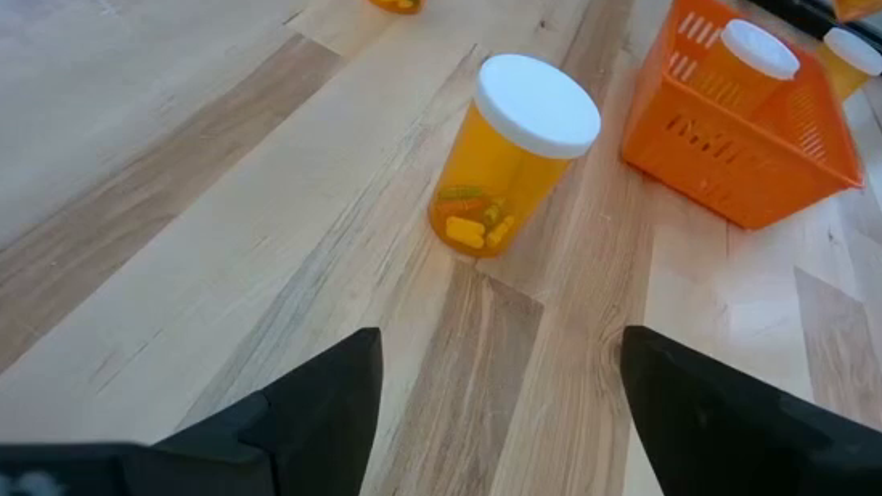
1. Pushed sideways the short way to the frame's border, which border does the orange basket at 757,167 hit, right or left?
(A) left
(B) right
B
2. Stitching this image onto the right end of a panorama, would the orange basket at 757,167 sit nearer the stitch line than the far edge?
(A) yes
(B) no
B
